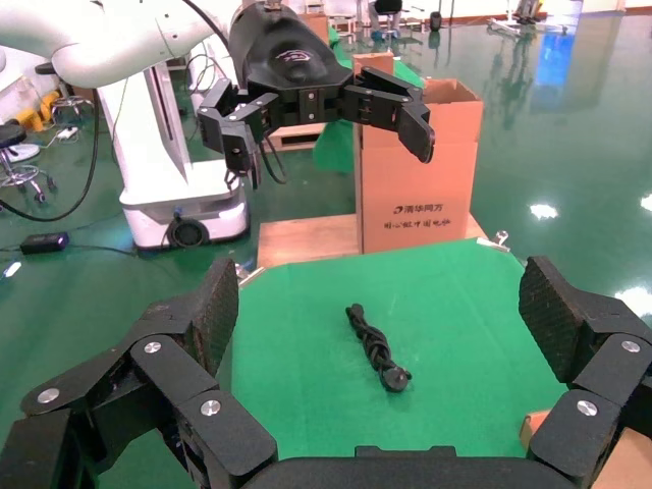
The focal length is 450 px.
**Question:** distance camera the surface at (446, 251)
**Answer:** Somewhere near 92.5 centimeters.

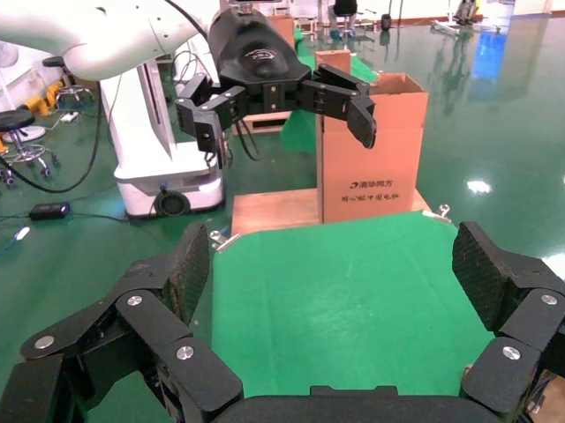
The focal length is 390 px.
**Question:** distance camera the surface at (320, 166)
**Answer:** Somewhere near 161.2 centimeters.

